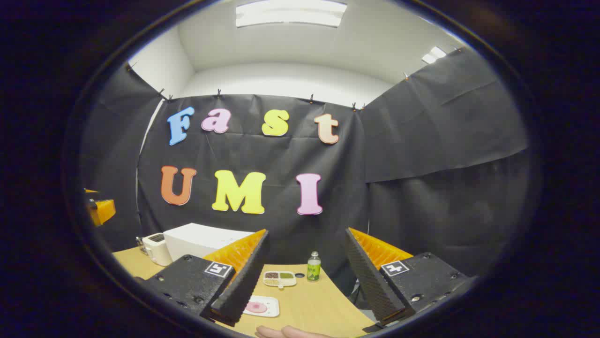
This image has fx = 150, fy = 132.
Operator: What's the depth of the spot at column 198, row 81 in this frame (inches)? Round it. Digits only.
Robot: 50
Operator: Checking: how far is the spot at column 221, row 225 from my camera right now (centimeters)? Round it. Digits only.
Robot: 82
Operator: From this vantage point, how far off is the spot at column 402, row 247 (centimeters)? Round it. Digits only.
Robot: 59
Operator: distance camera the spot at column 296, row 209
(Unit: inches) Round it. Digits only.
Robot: 36
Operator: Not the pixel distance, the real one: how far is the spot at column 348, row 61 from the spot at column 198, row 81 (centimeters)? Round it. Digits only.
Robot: 212
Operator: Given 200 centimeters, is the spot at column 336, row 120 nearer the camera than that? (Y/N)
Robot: Y
